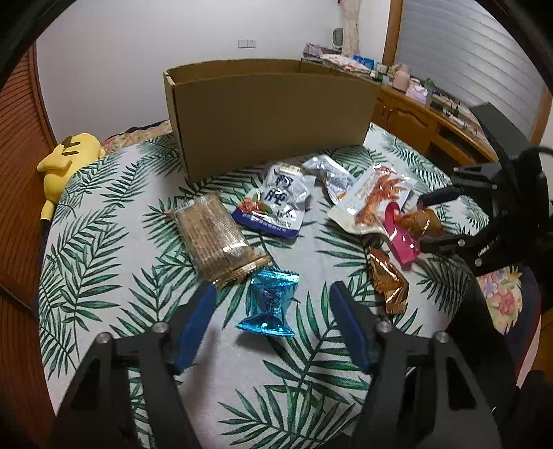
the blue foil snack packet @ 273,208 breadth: 6 cm.
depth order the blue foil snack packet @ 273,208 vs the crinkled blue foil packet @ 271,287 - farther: The blue foil snack packet.
